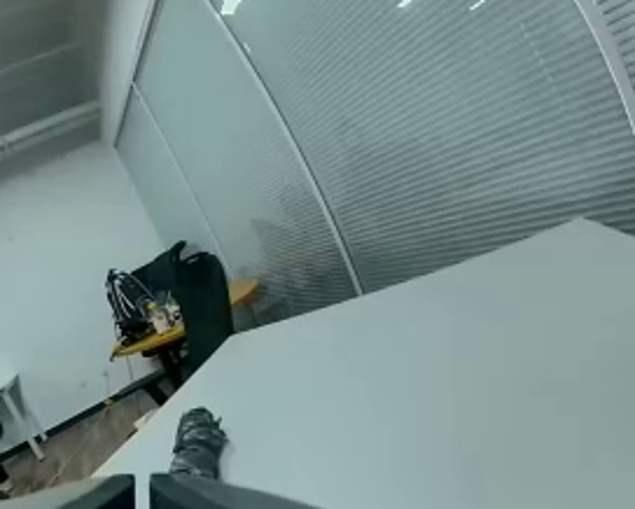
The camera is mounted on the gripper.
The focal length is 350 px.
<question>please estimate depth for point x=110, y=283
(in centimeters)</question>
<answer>From where the picture was taken, point x=110, y=283 is about 182.3 cm away.</answer>
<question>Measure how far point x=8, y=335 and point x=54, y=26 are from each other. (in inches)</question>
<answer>The distance separating point x=8, y=335 and point x=54, y=26 is roughly 118.9 in.</answer>
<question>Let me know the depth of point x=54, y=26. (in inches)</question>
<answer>Along the camera's viewing axis, point x=54, y=26 is 93.4 in out.</answer>
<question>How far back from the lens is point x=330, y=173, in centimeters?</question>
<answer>Point x=330, y=173 appears at a camera distance of 146.7 cm.</answer>
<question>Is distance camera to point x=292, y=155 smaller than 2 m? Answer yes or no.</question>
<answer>yes</answer>
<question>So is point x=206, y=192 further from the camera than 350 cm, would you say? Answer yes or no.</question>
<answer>no</answer>
